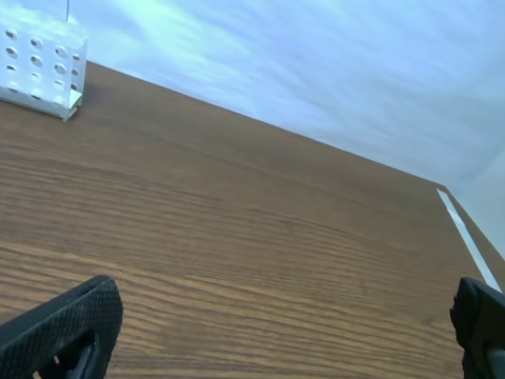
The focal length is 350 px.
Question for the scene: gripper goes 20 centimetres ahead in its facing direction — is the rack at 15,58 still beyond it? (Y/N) Y.
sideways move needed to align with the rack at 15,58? It comes to 29.0 centimetres left.
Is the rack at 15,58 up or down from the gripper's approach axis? Shift up.
